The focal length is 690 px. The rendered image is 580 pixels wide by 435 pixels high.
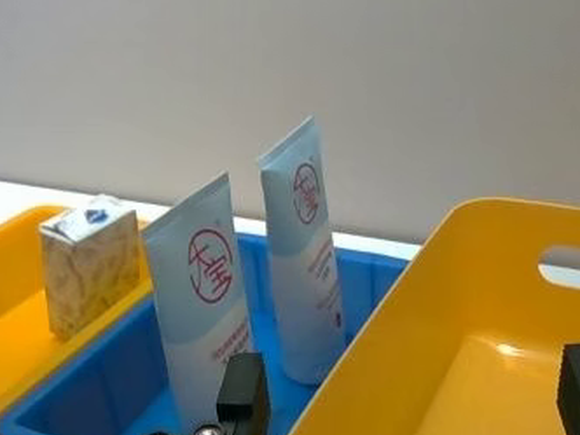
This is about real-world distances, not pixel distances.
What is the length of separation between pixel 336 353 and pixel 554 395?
0.144m

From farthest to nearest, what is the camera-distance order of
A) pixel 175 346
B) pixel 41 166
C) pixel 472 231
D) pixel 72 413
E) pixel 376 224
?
1. pixel 41 166
2. pixel 376 224
3. pixel 472 231
4. pixel 72 413
5. pixel 175 346

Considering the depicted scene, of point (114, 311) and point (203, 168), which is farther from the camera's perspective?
point (203, 168)

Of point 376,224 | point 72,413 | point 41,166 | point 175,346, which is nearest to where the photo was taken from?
point 175,346

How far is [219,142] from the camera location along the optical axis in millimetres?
675

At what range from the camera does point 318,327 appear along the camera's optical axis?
0.434 m

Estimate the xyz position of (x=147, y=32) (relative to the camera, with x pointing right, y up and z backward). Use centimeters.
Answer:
(-12.4, 16.2, -65.2)

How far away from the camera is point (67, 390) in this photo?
1.272 ft

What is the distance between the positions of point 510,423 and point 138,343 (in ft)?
0.770

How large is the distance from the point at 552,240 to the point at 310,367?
17.7 cm

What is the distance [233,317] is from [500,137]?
292 mm

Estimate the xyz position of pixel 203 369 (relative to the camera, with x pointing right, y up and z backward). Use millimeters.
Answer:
(-43, -77, -349)

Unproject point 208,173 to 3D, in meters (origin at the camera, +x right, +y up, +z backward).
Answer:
(-0.078, 0.041, -0.701)

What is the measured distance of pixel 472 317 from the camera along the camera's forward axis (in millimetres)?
465

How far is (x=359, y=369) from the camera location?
1.048 feet

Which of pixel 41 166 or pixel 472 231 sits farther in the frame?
pixel 41 166

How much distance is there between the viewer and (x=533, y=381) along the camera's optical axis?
0.420 meters

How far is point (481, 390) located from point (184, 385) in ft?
0.622

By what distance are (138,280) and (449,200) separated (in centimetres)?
26.6

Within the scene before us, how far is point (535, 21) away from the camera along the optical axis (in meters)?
0.492

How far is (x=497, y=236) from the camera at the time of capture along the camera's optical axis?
435 mm

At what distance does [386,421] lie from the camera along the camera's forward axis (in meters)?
0.350

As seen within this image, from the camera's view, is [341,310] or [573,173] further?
[573,173]
